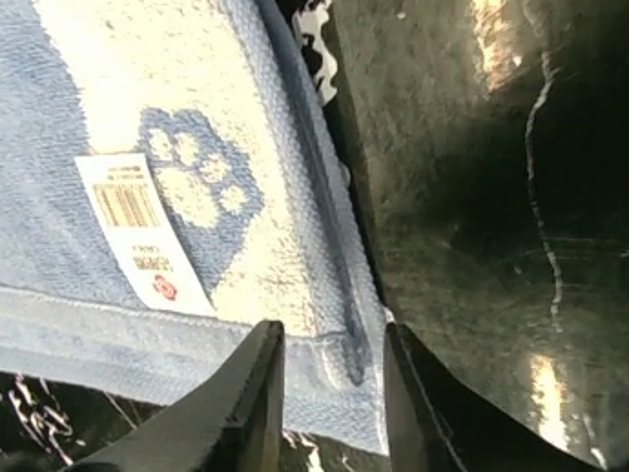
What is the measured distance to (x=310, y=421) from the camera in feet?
0.680

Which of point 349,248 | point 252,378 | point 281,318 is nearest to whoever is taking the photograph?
point 252,378

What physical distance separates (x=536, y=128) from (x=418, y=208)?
0.033 m

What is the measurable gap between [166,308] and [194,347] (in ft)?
0.050

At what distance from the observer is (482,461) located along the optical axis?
0.077 metres

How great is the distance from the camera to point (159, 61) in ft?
0.527

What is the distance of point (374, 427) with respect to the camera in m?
0.194

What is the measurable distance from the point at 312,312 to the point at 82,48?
85mm

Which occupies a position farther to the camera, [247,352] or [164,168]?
[164,168]

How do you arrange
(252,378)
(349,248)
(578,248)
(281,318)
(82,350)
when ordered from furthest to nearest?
(82,350) > (281,318) > (349,248) > (578,248) > (252,378)

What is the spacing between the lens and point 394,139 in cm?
14.5

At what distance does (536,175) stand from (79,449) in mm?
281

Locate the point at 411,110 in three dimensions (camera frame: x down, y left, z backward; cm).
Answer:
(-2.4, -1.9, -13.9)

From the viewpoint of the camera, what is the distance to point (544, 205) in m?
0.133

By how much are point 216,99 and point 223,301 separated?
63 millimetres

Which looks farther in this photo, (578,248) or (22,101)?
(22,101)

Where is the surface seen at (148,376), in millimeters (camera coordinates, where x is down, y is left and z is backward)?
(49, 57, -248)

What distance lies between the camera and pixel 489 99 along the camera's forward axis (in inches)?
5.05

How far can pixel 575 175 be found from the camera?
0.127 m

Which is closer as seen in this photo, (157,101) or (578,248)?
(578,248)

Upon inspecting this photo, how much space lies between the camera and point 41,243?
0.778 ft

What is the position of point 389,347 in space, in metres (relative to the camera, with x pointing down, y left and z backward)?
(0.021, -0.014, -0.132)

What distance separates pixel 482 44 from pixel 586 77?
0.061ft
